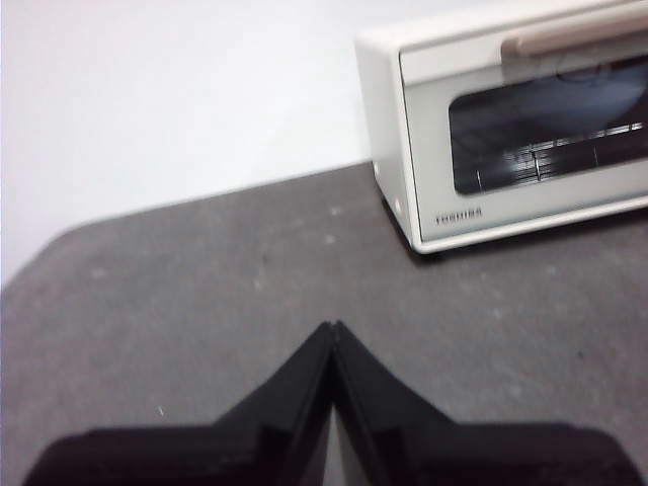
Aiming the tool tip at the beige handle at (x=550, y=41) without moving forward requires 148 mm to the right and 90 mm up.
The forward distance from the fingertips along the gripper's axis to the beige handle at (x=550, y=41) is 238 mm.
